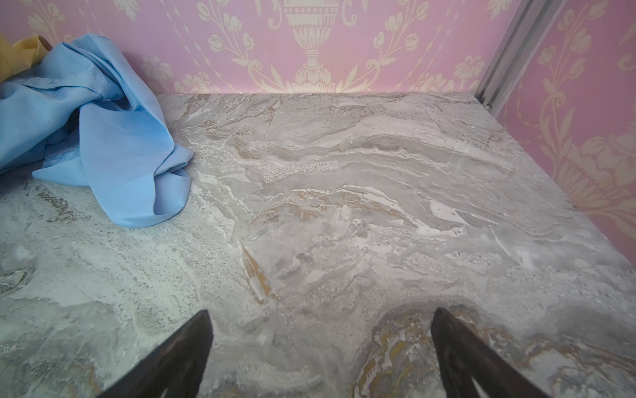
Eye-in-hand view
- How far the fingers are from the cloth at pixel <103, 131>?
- That's about 31.9 centimeters.
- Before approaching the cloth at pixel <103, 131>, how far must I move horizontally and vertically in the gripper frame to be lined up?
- It's 24.6 centimeters left and 3.2 centimeters up.
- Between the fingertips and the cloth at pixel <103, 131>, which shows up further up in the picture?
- The cloth at pixel <103, 131> is further up in the picture.
